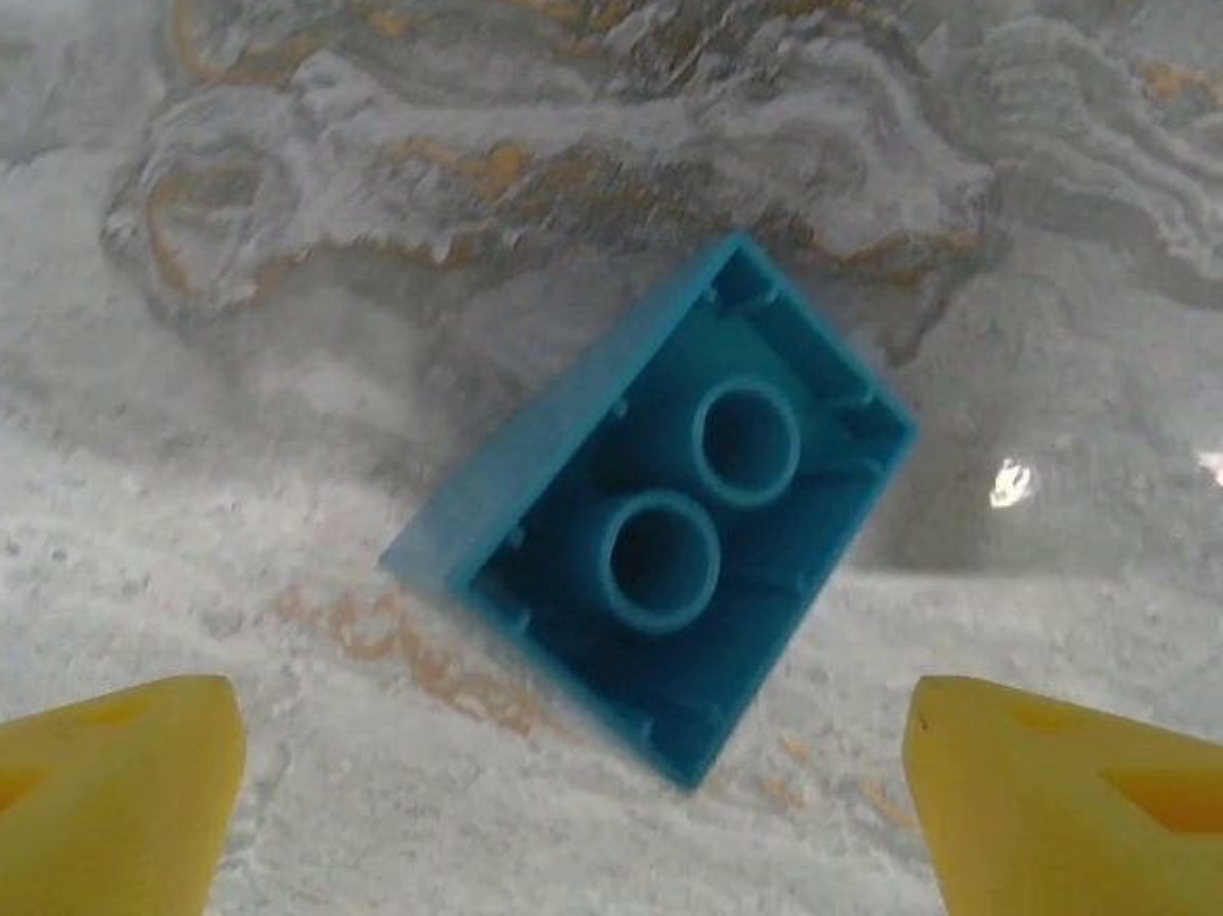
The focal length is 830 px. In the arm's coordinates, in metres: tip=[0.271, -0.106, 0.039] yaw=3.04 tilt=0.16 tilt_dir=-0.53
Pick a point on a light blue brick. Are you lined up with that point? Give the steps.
Light blue brick: at (666, 538)
Where the gripper would land: (597, 593)
Gap right in the image ~ 0.010 m
Gap up in the image ~ 0.023 m
Image right, in the arm's axes = (cos(yaw), sin(yaw)) = (cos(3.04), sin(3.04)) = (-0.995, 0.101)
Image up, in the arm's axes = (-sin(yaw), cos(yaw)) = (-0.101, -0.995)
Move = gap right * image right + gap up * image up = 0.010 * (-0.995, 0.101) + 0.023 * (-0.101, -0.995) = (-0.012, -0.022) m
Goal = tip + move = (0.271, -0.106) + (-0.012, -0.022) = (0.259, -0.128) m
Length of the move = sqrt((-0.012)**2 + (-0.022)**2) = 0.025 m
Lined up (within 0.02 m)? 0.025 >= 0.02, so no
